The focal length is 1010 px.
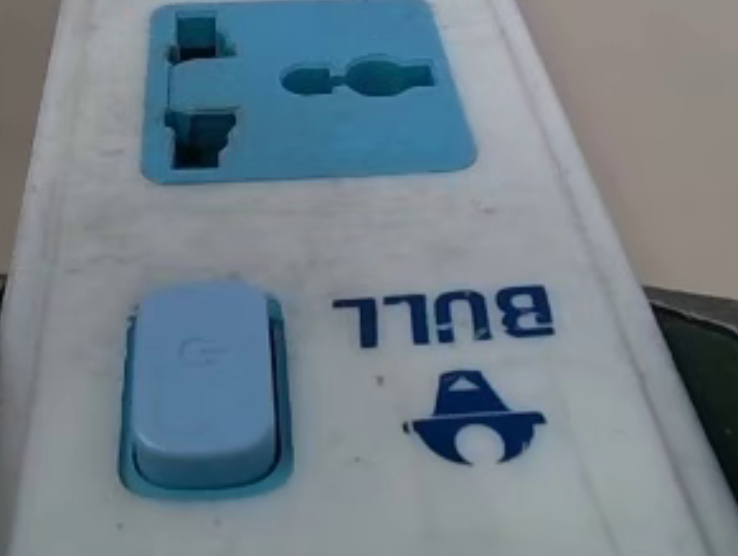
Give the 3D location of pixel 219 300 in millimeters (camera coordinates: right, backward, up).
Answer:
(-12, -77, -2)

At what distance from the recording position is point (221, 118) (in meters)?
0.100

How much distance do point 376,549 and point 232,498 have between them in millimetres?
10

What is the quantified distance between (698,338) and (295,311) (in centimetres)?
3.2

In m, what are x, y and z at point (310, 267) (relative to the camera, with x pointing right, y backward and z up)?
(-0.005, -0.084, 0.001)

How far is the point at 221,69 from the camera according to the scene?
10.5cm

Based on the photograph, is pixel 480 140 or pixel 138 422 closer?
pixel 138 422

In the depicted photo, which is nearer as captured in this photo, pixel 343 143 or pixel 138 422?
pixel 138 422

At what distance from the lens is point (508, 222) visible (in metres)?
0.089

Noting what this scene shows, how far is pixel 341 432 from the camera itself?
7.3 centimetres

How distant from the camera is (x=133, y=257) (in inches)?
3.29

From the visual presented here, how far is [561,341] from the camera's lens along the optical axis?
8.0cm

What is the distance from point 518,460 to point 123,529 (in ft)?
0.091

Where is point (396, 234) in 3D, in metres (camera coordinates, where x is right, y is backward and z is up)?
(0.002, -0.087, 0.004)

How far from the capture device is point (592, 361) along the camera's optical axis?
0.079 metres

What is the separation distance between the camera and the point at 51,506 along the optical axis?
0.067m

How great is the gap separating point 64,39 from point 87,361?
0.050m

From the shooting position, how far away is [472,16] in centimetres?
11.6

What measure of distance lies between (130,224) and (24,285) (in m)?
0.011

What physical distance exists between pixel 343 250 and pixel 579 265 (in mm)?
20
